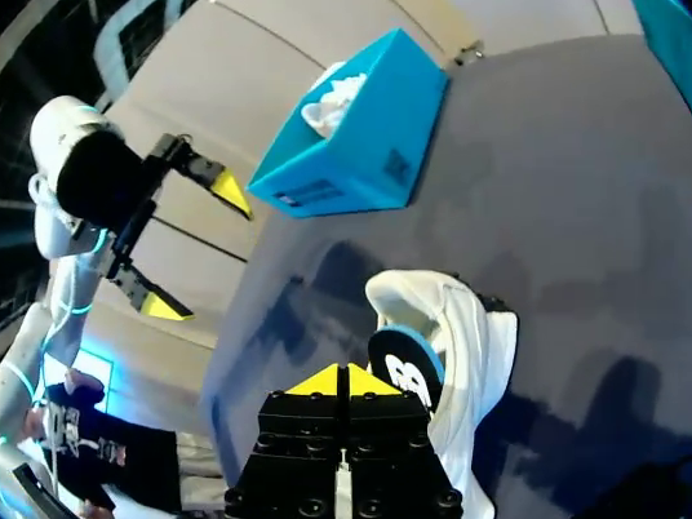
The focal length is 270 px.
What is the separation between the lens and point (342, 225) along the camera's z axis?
46.3 centimetres

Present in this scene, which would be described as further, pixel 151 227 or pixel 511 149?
pixel 151 227

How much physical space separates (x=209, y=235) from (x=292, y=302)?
1.224 m

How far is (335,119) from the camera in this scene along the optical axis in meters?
0.509

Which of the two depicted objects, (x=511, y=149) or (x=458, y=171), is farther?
(x=458, y=171)

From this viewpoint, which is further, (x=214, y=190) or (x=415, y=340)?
(x=214, y=190)

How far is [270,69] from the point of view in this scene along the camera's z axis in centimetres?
143.2

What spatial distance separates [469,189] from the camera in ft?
0.938

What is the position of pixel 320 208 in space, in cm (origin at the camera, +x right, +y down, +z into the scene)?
(-4.7, -9.5, 50.1)

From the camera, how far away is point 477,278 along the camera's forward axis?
0.237 metres

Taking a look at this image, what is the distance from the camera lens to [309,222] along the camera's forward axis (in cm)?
57.5

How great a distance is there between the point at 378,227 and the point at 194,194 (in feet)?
4.624

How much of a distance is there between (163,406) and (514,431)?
2244 mm

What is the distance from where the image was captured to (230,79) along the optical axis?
1.350 metres

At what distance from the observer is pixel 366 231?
405mm

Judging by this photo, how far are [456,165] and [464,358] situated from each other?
262 mm

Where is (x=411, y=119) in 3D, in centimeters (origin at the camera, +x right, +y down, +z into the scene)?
(9.4, -20.3, 35.0)

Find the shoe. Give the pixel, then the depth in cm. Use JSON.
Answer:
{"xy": [464, 349], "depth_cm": 14.0}
